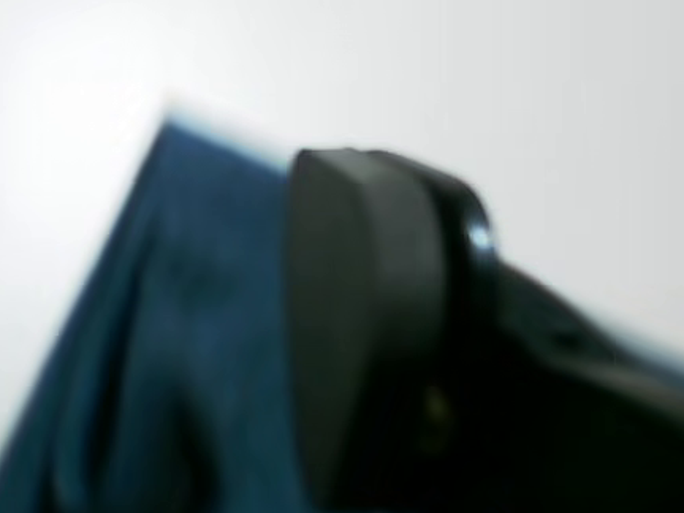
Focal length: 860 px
does point <219, 141> sit further than 10 centimetres away from the lens
(yes/no) Answer: yes
Let me know the depth of point <670, 228>. I need it in cm. Round it. Answer: 24 centimetres
From this vantage point, how far off is point <228, 195> (cm)? Round it. Answer: 19 centimetres
What's the depth to point <554, 209> (cm)? Round it. Answer: 23 centimetres
Is the camera closer to point <393, 287> than to point <227, 357>? (yes/no) Answer: yes
Tell me the distance between the camera and point <140, 303>. I need it in cm. Round it. Answer: 18 centimetres
